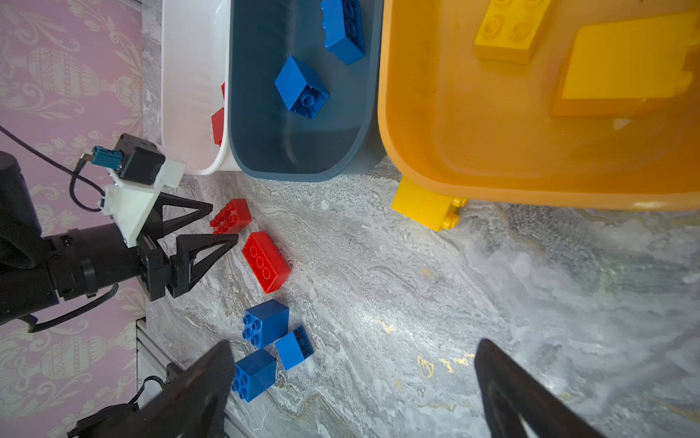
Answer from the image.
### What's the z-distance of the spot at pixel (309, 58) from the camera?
approximately 26.1 centimetres

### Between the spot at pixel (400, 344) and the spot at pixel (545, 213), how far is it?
approximately 14.8 centimetres

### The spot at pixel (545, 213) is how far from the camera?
approximately 15.8 centimetres

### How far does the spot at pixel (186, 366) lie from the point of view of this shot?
approximately 46.3 centimetres

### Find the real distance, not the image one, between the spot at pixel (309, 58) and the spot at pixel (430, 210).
approximately 20.4 centimetres

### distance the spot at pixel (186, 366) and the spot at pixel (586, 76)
approximately 64.1 centimetres

